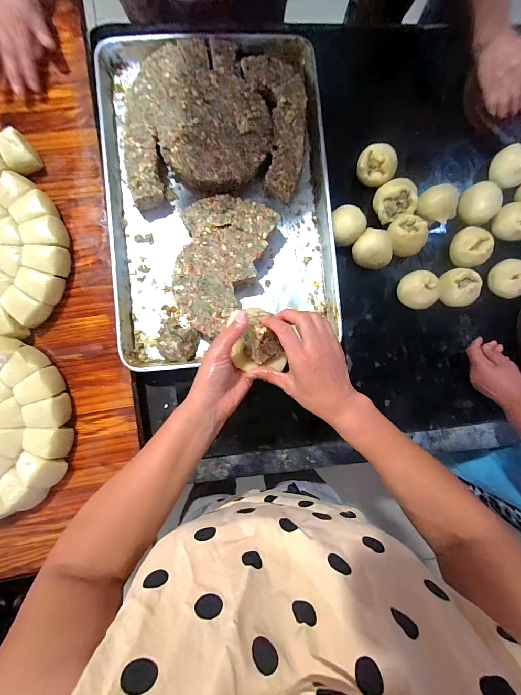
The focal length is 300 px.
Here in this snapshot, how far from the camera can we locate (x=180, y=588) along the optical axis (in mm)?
227

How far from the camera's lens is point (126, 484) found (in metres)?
0.313

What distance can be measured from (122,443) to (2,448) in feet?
0.572

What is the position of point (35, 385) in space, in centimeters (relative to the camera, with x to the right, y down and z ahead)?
(-36.1, 6.1, 48.8)

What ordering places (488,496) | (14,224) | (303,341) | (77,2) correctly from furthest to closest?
(488,496)
(77,2)
(14,224)
(303,341)

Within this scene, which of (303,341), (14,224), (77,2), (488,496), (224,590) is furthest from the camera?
(488,496)

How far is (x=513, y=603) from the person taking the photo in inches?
9.87

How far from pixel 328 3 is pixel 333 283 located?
86.5cm

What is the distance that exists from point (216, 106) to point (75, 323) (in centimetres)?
46.5

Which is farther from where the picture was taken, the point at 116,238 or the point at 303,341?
the point at 116,238

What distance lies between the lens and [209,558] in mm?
252

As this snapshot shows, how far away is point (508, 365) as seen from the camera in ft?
1.859

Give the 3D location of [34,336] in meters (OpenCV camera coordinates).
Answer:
(-0.397, -0.019, 0.533)

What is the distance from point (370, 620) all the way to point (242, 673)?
0.088 m

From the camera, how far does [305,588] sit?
0.797ft

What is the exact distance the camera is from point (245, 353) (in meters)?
0.417

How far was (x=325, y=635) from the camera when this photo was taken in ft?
0.712

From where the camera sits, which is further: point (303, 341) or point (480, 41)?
point (480, 41)

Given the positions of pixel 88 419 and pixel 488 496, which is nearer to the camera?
pixel 88 419

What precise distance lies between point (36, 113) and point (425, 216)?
2.445 feet

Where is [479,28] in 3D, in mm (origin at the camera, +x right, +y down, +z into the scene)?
(403, -586, 558)

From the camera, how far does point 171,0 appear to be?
2.229ft

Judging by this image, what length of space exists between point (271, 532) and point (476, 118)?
2.780ft
